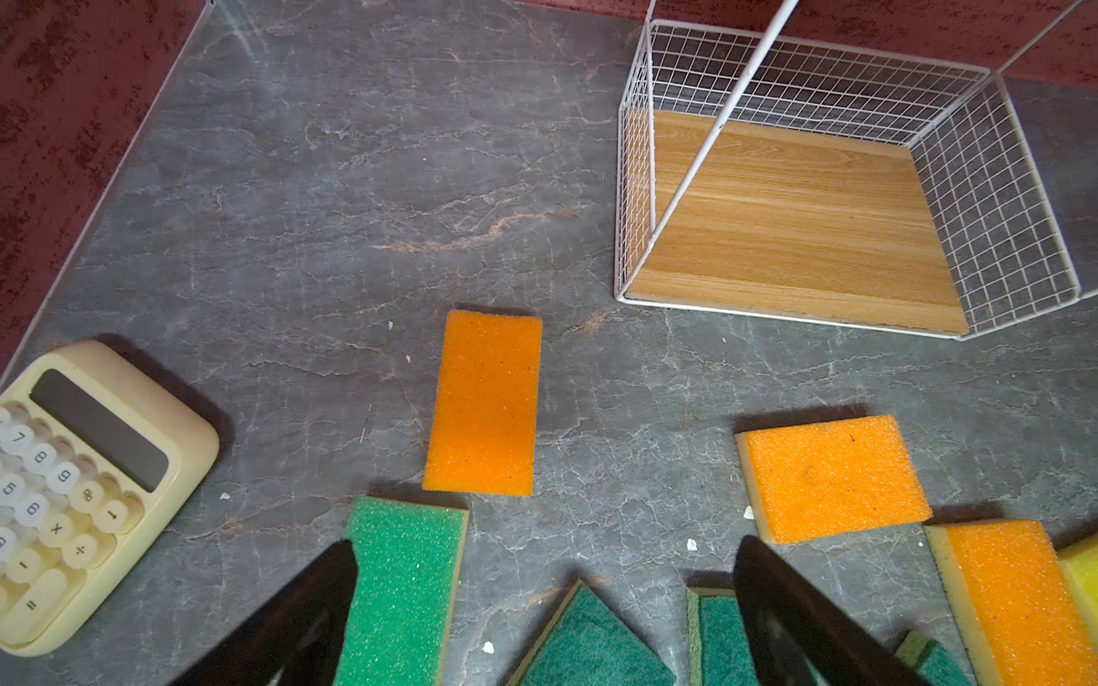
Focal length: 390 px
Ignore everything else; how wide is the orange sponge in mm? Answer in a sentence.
I'd estimate 68 millimetres.
